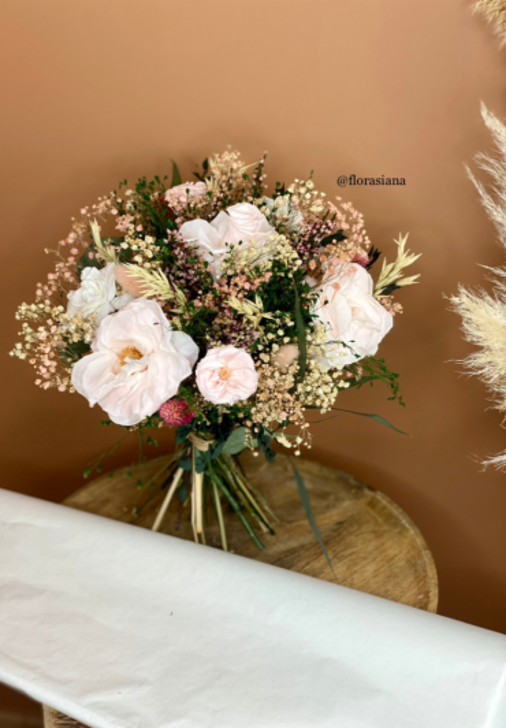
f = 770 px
Q1. Estimate the true distance between the bouquet stem bundle at (216, 490) and the bridal bouquet at (215, 320).
A1. ~0.201 meters

Q2. Estimate the true distance between the round wooden stool at (337, 512) and the wheat stalk at (397, 270).
A2. ~0.259 meters

Q3. Estimate the true distance between pixel (201, 582) and the white rose at (134, 363).
A3. ~0.177 meters

Q4. Estimate the true distance between pixel (194, 238) and pixel (278, 29).
A4. ~0.222 meters

Q5. the depth at the round wooden stool?
A5. ~0.743 meters

Q6. Work out how far the white rose at (134, 363) is from the camera's viewpoint.
A6. ~0.553 meters

